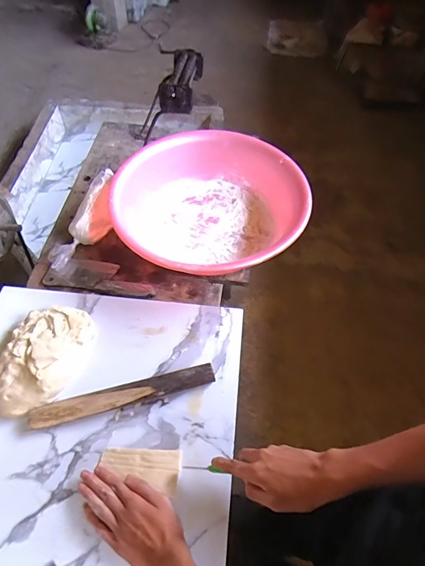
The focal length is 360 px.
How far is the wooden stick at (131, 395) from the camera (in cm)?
61.1
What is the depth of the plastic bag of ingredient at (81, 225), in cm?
81.0
